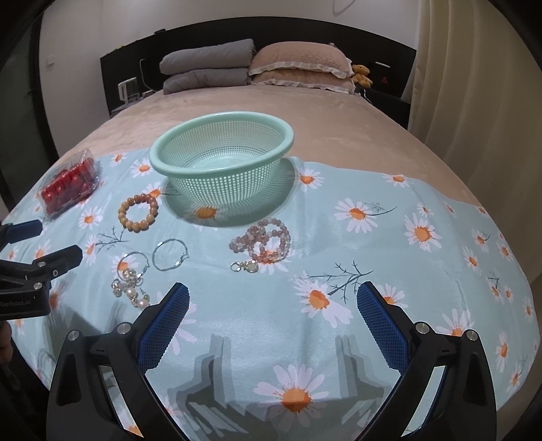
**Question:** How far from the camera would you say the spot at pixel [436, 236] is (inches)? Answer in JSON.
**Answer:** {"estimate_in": 9.0}

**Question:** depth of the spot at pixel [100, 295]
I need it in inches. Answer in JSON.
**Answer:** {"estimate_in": 6.6}

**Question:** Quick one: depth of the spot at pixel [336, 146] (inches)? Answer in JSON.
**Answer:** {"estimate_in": 16.5}

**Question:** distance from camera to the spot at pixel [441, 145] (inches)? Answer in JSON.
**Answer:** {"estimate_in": 35.9}

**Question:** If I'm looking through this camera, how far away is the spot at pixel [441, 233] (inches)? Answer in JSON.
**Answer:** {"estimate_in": 9.2}

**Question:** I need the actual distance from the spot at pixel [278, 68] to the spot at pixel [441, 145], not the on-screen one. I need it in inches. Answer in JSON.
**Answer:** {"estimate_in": 45.5}

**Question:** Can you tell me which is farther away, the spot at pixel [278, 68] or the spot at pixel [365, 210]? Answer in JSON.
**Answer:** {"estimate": "spot at pixel [278, 68]"}

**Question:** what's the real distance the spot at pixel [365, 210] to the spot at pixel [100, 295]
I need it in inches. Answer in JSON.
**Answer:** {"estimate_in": 14.0}

